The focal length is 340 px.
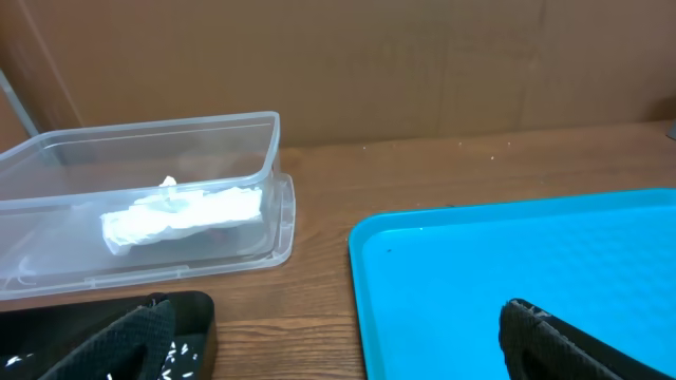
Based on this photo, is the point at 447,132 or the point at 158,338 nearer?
the point at 158,338

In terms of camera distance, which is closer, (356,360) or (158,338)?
(158,338)

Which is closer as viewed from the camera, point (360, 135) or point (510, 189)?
point (510, 189)

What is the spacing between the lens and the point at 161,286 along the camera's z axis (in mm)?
334

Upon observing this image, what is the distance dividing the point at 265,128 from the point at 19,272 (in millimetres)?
297

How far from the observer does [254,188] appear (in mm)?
307

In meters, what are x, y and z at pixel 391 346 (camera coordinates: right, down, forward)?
(0.040, 0.119, 0.262)

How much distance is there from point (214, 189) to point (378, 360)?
0.196 metres

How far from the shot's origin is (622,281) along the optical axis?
0.301 m

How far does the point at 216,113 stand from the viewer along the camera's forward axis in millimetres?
581

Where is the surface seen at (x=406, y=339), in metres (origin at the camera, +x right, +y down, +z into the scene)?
(0.052, 0.115, 0.266)

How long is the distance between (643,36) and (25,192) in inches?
34.75

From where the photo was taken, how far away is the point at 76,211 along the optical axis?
302 millimetres

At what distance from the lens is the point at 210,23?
0.508 metres

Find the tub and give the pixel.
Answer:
(264, 143)

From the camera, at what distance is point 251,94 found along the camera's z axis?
0.564 m

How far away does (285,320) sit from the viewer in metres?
0.293

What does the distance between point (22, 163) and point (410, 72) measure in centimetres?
52.4
